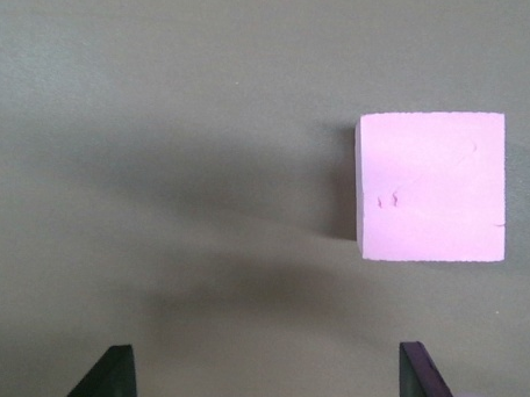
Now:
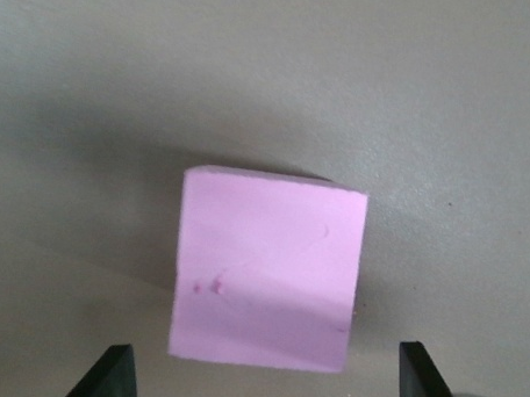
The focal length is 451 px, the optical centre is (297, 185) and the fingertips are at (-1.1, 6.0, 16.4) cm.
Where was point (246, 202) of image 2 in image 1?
[408, 133]
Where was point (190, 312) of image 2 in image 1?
[375, 223]
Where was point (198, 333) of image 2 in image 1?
[384, 238]
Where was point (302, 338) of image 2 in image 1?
[467, 234]
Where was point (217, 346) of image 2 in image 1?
[401, 247]
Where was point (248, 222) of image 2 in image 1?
[412, 147]
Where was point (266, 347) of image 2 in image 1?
[439, 245]
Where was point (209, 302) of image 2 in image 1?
[390, 213]
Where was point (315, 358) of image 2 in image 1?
[480, 249]
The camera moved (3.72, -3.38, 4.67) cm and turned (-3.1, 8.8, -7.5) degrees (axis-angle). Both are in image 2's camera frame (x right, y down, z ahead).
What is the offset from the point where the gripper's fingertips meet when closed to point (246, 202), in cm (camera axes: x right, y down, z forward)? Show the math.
In image 1: (408, 133)
Lens distortion: small
Corrected for the turn = (408, 133) rotated by (3.1, -8.8, 7.5) degrees = (345, 120)
Parallax in x = 345 − 246 = 99 px
Pixels from centre = 345 − 297 = 48 px
Depth = (focal length × move right − pixels from centre × move ahead) ÷ parallax = (451 × 3.72 − 48 × 4.67) ÷ 99 = (1677.72 − 224.16) ÷ 99 = 1453.56 ÷ 99 = 14.7 cm
Right of the camera = (x − centre x) × depth ÷ focal length = (246 − 297) × 14.7 ÷ 451 = -1.7 cm
Down from the camera = (y − centre y) × depth ÷ focal length = (202 − 185) × 14.7 ÷ 451 = 0.6 cm
From the fingertips = (right, down, depth) − fingertips = (-1.7, 0.6, 14.7) − (-1.1, 6.0, 16.4) = (-0.6, -5.4, -1.7) cm
Between the fingers? no
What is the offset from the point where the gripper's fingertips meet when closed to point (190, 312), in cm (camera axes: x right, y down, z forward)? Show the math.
In image 1: (375, 223)
Lens distortion: small
Corrected for the turn = (375, 223) rotated by (3.1, -8.8, 7.5) degrees = (301, 203)
Parallax in x = 301 − 190 = 111 px
Pixels from centre = 301 − 297 = 4 px
Depth = (focal length × move right − pixels from centre × move ahead) ÷ parallax = (451 × 3.72 − 4 × 4.67) ÷ 111 = (1677.72 − 18.68) ÷ 111 = 1659.04 ÷ 111 = 14.9 cm
Right of the camera = (x − centre x) × depth ÷ focal length = (190 − 297) × 14.9 ÷ 451 = -3.5 cm
Down from the camera = (y − centre y) × depth ÷ focal length = (312 − 185) × 14.9 ÷ 451 = 4.2 cm
From the fingertips = (right, down, depth) − fingertips = (-3.5, 4.2, 14.9) − (-1.1, 6.0, 16.4) = (-2.4, -1.8, -1.5) cm
Between the fingers? no
